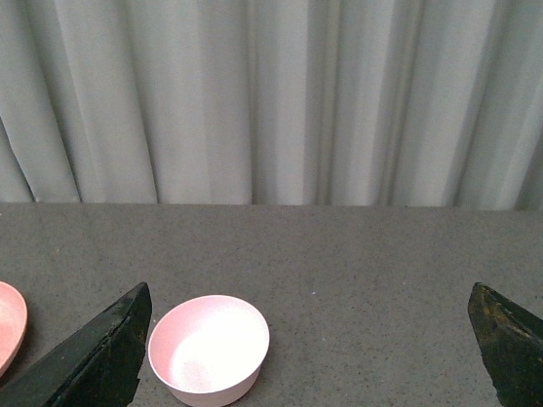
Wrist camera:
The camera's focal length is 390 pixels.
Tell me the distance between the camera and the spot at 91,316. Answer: Approximately 47.8 centimetres.
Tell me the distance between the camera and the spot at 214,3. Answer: Approximately 54.5 centimetres.
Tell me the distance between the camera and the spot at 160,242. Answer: Approximately 61.2 centimetres.
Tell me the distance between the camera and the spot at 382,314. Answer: Approximately 48.1 centimetres.
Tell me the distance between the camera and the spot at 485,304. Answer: Approximately 9.2 centimetres.
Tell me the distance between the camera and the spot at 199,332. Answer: Approximately 44.7 centimetres.
